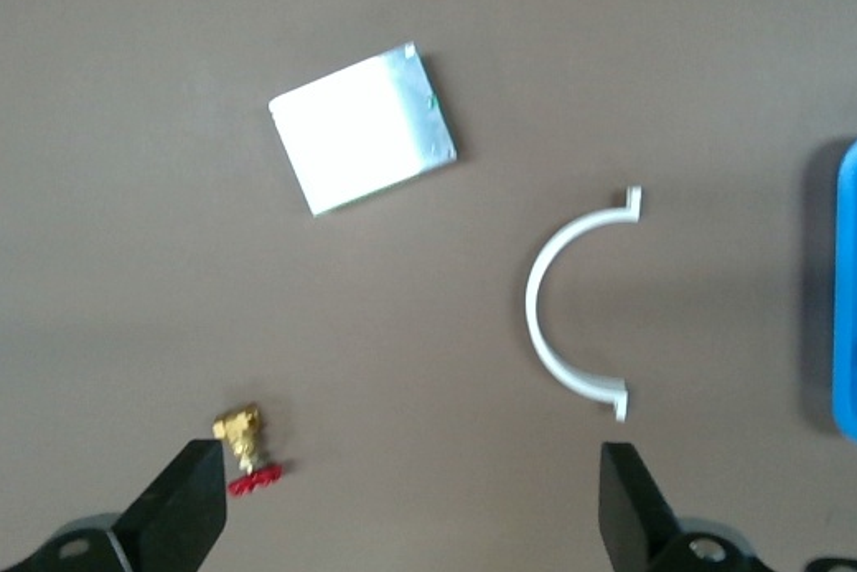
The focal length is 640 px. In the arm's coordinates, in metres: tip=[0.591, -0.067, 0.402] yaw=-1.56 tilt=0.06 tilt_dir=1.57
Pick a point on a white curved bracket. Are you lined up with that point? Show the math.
White curved bracket: pixel (595, 386)
Where the gripper would land: (467, 265)
Gap right in the picture ≈ 0.110 m
Gap up in the picture ≈ -0.105 m
Picture right, in the arm's axes = (cos(yaw), sin(yaw)) = (cos(-1.56), sin(-1.56)) = (0.011, -1.000)
Picture up, in the arm's axes = (-sin(yaw), cos(yaw)) = (1.000, 0.011)
Move = gap right × picture right + gap up × picture up = 0.110 × (0.011, -1.000) + (-0.105) × (1.000, 0.011) = (-0.104, -0.111) m
Target = tip + move = (0.591, -0.067) + (-0.104, -0.111) = (0.487, -0.178) m
Distance to move = √((-0.104)² + (-0.111)²) = 0.152 m
Lined up (within 0.02 m)? 0.152 ≥ 0.02, so no
